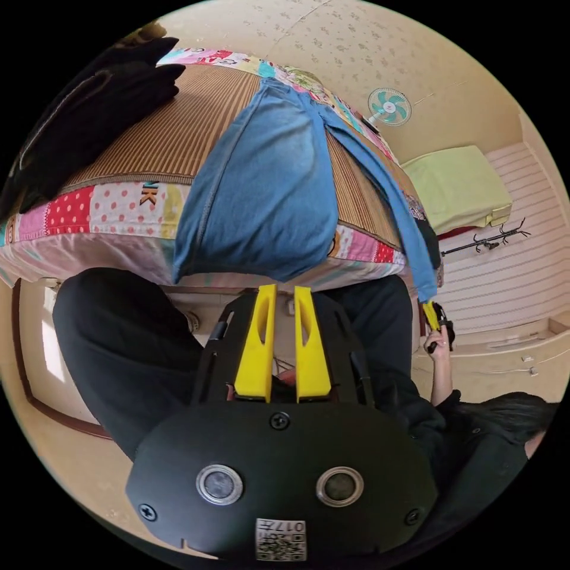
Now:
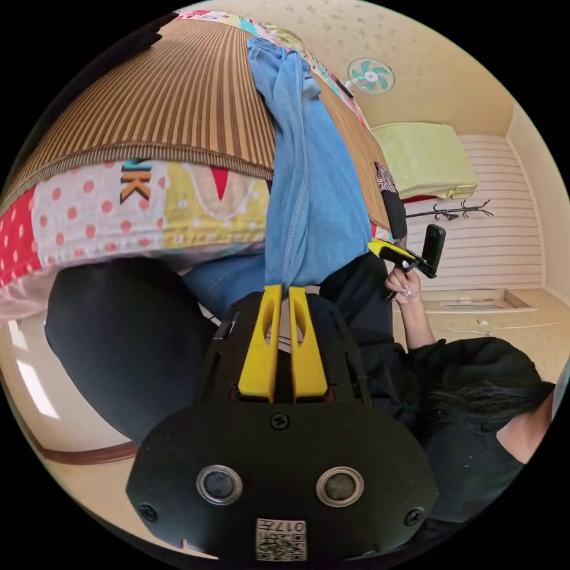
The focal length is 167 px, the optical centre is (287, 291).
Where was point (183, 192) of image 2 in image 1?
[175, 202]
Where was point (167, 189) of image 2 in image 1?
[166, 200]
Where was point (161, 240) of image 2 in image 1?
[160, 231]
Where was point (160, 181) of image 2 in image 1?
[162, 194]
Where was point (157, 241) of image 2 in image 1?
[157, 231]
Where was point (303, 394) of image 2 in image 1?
on the gripper
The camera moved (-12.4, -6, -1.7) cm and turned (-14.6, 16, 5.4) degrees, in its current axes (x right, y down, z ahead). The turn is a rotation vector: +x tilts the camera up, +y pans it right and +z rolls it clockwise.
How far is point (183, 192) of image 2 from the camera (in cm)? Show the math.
Same point in image 1: (175, 202)
Lens distortion: too large to triangulate
Estimated depth ≈ 11.8 cm
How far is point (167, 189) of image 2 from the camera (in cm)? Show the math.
Same point in image 1: (166, 200)
Lens distortion: too large to triangulate
Estimated depth ≈ 10.6 cm
